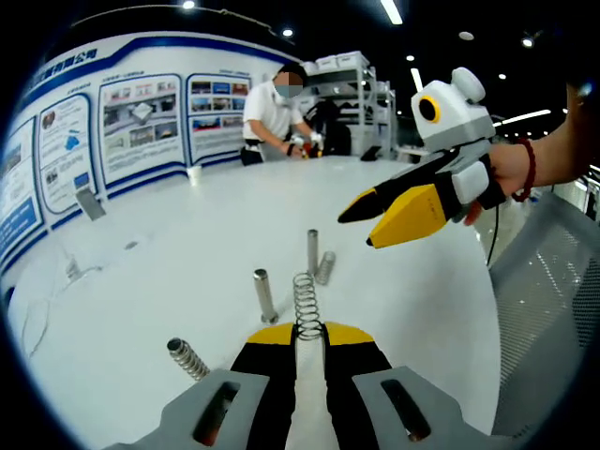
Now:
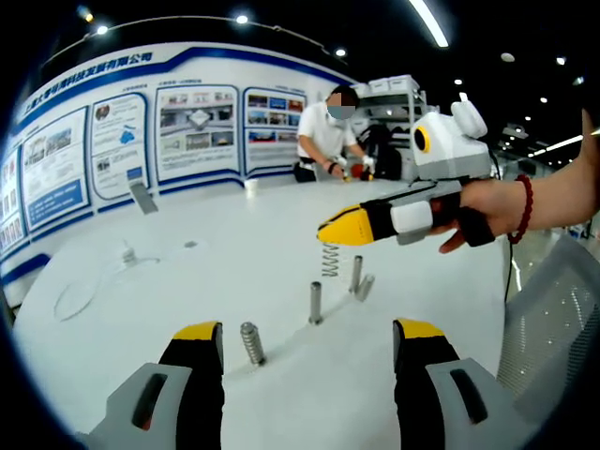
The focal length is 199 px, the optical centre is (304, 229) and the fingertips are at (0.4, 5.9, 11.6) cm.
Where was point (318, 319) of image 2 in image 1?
[273, 316]
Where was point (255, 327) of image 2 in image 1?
[185, 342]
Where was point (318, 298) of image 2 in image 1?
[267, 290]
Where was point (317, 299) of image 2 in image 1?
[266, 291]
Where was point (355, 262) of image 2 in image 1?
[310, 239]
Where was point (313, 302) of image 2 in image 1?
[262, 295]
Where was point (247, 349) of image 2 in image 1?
[182, 367]
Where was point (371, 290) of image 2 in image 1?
[333, 271]
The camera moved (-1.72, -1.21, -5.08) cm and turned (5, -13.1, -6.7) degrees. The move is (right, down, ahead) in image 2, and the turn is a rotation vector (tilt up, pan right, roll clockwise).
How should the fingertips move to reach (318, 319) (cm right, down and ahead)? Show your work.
In image 1: (273, 316)
Lens distortion: too large to triangulate
Estimated depth ≈ 22.0 cm
Right of the camera ≈ 1.6 cm
Down from the camera ≈ 10.7 cm
From the fingertips = (right, down, depth) - fingertips = (1.6, 10.7, 22.0) - (0.4, 5.9, 11.6) = (1.2, 4.8, 10.4) cm
Between the fingers? no
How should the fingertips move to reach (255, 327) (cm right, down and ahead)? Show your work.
In image 1: (185, 342)
Lens distortion: too large to triangulate
Estimated depth ≈ 15.5 cm
Right of the camera ≈ -4.3 cm
Down from the camera ≈ 8.5 cm
From the fingertips = (right, down, depth) - fingertips = (-4.3, 8.5, 15.5) - (0.4, 5.9, 11.6) = (-4.7, 2.6, 3.9) cm
Between the fingers? no
